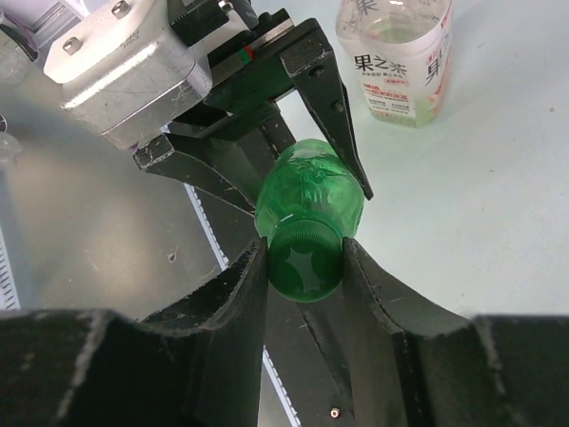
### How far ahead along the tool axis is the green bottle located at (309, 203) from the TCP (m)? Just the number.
0.029

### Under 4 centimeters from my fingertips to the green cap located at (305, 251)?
Yes.

